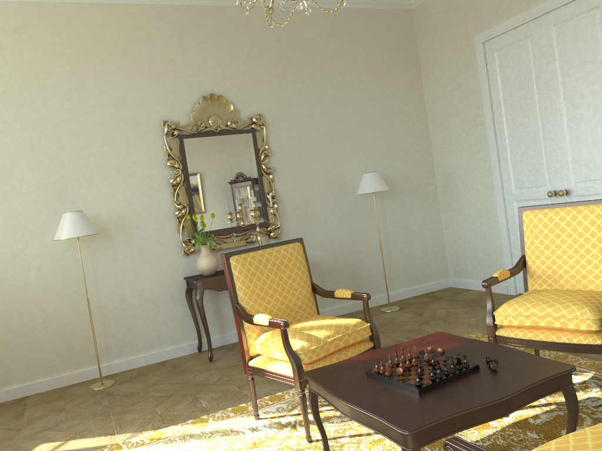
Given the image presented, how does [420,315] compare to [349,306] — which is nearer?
[420,315]

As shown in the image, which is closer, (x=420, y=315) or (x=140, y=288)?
(x=140, y=288)

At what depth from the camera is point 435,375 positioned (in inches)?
88.7

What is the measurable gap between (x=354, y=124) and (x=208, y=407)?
3664 millimetres

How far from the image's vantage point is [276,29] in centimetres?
569

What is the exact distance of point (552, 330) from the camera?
9.55 ft

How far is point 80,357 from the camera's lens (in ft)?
15.8

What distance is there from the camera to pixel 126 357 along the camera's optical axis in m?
4.98

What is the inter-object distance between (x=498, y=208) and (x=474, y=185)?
44cm

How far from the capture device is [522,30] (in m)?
5.06

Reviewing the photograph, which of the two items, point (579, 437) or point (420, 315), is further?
point (420, 315)

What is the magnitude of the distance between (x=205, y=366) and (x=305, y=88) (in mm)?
3153

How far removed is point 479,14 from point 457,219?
2.30 meters

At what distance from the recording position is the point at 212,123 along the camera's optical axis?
210 inches

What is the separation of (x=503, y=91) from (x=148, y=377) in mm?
4474

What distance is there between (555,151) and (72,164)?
4535 mm

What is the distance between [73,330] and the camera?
15.7 feet

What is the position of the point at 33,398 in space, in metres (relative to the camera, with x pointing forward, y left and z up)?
(4.52, 2.32, -1.50)

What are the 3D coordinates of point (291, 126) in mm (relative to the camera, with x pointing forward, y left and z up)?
(5744, 100, 1091)

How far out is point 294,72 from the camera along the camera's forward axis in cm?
577

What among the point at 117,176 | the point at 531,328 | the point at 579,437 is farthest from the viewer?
the point at 117,176

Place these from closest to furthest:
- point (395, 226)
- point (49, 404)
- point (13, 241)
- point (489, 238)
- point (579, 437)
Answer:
point (579, 437) < point (49, 404) < point (13, 241) < point (489, 238) < point (395, 226)

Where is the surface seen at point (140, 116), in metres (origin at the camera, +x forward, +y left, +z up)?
(5.08, 1.57, 1.06)
